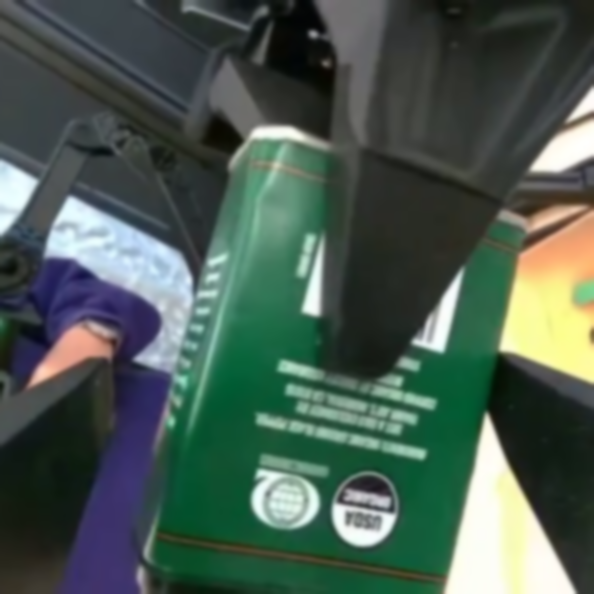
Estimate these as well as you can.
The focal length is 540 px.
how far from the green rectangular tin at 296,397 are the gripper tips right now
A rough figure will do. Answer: Approx. 2 centimetres
